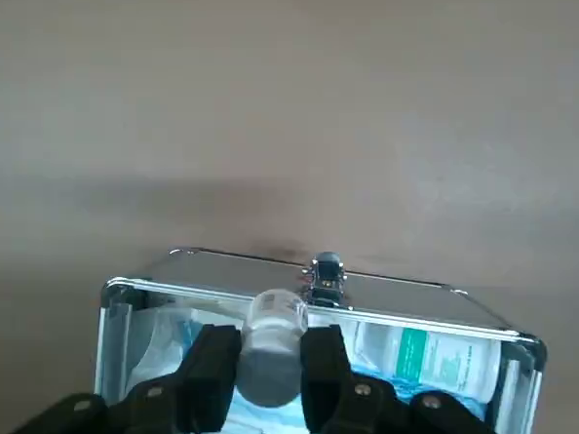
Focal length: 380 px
How much greater is the camera distance to the point at (6, 154) than to the small medicine bottle @ (273, 340)?
Options: 49.4 cm | 20.8 cm | 76.1 cm | 32.0 cm
=> 20.8 cm
How much greater is the camera distance to the point at (461, 201) than to the point at (208, 288)?
Options: 9.7 cm | 5.2 cm
=> 9.7 cm
Depth-wise, the point at (406, 224) or the point at (171, 423): which comes first?
Options: the point at (171, 423) | the point at (406, 224)
=> the point at (171, 423)
depth of the point at (411, 212)
Options: 51.3 cm | 31.8 cm | 19.7 cm
=> 31.8 cm
Straight-line distance, the point at (6, 154) to the small medicine bottle @ (273, 340)?
Options: 18.9 cm | 33.6 cm
=> 33.6 cm
Quick sanity check: the point at (139, 202) more than 10 cm out from the camera?
Options: Yes | No
=> Yes
